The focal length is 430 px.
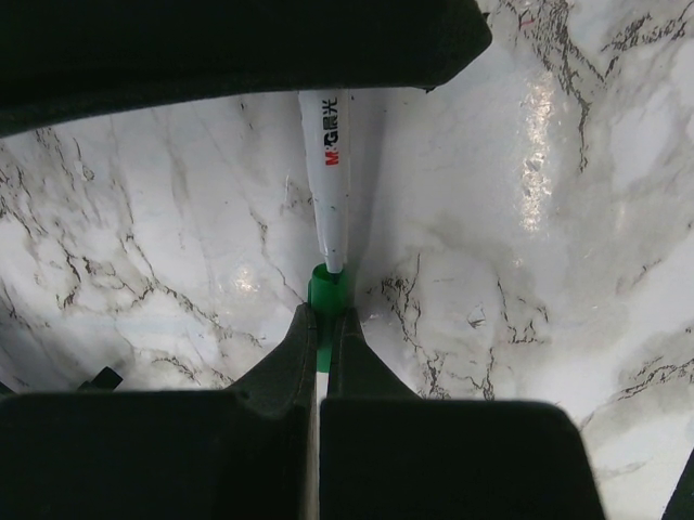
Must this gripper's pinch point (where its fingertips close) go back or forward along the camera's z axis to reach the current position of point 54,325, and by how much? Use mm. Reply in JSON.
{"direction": "forward", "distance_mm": 26}

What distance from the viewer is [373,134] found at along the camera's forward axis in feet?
0.399

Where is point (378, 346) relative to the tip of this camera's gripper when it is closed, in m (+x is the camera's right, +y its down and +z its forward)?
(0.017, 0.011, 0.009)

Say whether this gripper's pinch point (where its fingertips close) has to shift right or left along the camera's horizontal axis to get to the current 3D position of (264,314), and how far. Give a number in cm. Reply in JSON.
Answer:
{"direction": "left", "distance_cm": 2.6}

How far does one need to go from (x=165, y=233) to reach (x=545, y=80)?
0.126 m

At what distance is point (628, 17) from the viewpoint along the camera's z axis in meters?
0.101

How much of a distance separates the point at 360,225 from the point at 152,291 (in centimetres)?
8.5

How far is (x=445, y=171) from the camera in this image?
124 millimetres

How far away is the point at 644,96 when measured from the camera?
10.8 centimetres

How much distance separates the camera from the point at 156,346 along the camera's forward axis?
17.3 cm

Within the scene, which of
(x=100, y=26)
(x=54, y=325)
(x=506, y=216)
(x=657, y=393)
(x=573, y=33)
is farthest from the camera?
(x=54, y=325)

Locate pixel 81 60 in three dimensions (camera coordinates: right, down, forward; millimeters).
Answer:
(-37, -28, 58)

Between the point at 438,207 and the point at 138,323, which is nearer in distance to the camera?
the point at 438,207

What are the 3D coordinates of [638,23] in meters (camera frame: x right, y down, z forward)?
(0.069, -0.058, 0.101)

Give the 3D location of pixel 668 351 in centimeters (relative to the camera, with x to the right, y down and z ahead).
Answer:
(10.9, 3.0, 14.4)

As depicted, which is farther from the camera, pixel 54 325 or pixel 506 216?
pixel 54 325

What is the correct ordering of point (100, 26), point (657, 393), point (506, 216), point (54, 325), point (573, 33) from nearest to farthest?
point (100, 26), point (573, 33), point (506, 216), point (657, 393), point (54, 325)

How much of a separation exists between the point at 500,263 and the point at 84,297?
0.511ft

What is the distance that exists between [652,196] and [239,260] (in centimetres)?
12.9

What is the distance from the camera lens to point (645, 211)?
4.81 inches

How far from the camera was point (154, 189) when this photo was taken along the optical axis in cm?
13.9

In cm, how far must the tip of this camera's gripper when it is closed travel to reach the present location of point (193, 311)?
5.5

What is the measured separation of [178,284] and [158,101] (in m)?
0.103

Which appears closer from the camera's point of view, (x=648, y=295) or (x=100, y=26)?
(x=100, y=26)

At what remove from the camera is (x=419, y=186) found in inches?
5.02

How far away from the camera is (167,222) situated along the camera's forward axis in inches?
5.68

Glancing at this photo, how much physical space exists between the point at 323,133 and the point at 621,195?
89 mm
